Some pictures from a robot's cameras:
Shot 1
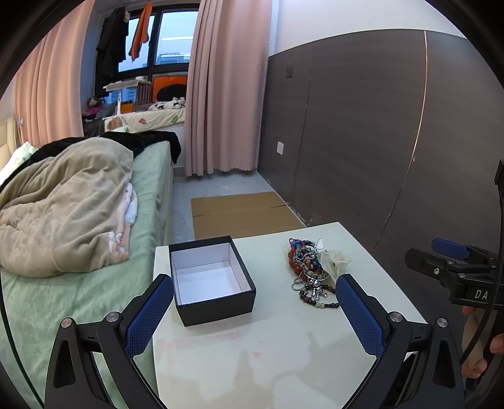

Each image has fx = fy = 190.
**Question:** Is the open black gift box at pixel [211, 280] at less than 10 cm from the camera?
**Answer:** No

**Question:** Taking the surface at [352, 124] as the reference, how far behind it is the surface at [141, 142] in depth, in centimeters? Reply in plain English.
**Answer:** The surface at [141, 142] is more remote from the camera than the surface at [352, 124] by 22.1 cm.

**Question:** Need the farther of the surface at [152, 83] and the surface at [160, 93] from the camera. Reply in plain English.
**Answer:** Looking at the surface at [152, 83] and the surface at [160, 93], the one further back is the surface at [152, 83].

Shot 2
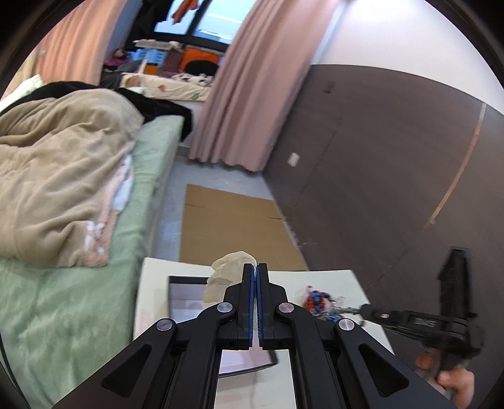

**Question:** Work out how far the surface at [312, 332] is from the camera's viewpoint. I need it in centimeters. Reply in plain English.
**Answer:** The distance between the lens and the surface at [312, 332] is 6.2 cm.

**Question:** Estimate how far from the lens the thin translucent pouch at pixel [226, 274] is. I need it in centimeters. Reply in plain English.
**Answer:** From where the picture was taken, the thin translucent pouch at pixel [226, 274] is about 14.8 cm away.

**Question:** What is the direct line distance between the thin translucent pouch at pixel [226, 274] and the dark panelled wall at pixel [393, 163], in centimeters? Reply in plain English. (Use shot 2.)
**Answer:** The thin translucent pouch at pixel [226, 274] and the dark panelled wall at pixel [393, 163] are 82.6 cm apart.

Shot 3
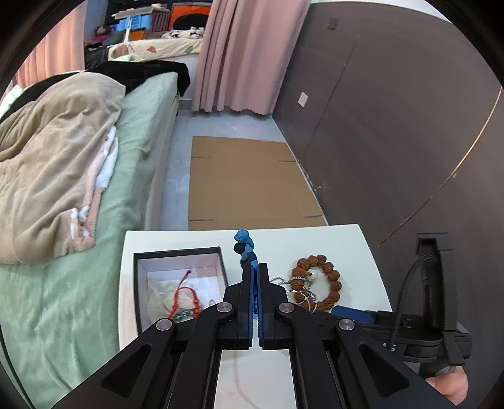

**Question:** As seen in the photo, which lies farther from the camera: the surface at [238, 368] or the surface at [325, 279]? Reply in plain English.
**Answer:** Of the pair the surface at [238, 368] and the surface at [325, 279], the one farther out is the surface at [325, 279].

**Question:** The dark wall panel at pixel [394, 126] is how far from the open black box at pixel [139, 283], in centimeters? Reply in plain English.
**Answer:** In the real scene, the open black box at pixel [139, 283] and the dark wall panel at pixel [394, 126] are separated by 85.7 cm, point to point.

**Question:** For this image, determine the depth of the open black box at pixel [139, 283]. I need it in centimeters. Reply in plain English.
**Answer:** In camera coordinates, the open black box at pixel [139, 283] has a depth of 18.1 cm.

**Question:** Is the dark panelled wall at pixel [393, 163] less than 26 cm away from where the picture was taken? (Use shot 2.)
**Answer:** No

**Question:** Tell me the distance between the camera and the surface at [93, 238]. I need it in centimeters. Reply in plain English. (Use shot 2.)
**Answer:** The surface at [93, 238] is at a depth of 20.8 cm.

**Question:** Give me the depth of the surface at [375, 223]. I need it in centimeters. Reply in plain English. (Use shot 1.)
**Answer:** The estimated depth of the surface at [375, 223] from the camera is 70.2 cm.

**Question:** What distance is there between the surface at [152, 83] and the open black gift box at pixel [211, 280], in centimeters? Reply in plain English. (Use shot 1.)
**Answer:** Taking depth into account, the surface at [152, 83] and the open black gift box at pixel [211, 280] are 248.3 cm apart.

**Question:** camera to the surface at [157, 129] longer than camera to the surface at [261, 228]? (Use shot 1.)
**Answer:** Yes

